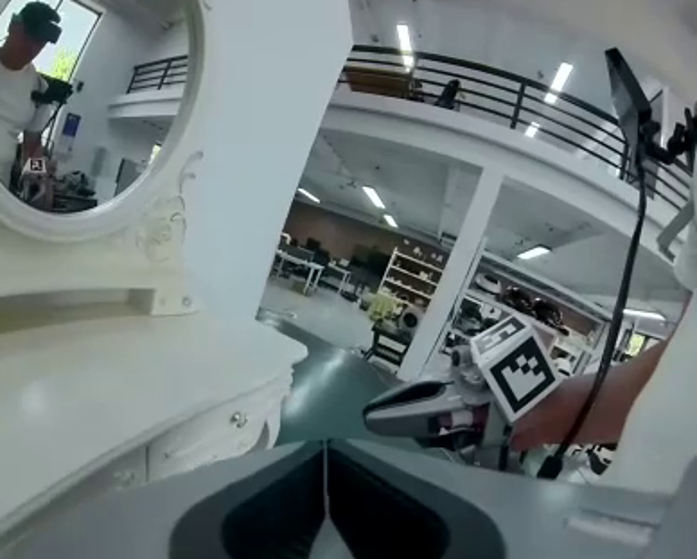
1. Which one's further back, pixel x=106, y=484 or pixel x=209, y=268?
pixel x=209, y=268
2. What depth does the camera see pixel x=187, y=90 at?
about 21.9 inches
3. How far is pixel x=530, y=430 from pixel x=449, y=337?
about 113.4 inches
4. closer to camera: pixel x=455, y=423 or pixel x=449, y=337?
pixel x=455, y=423
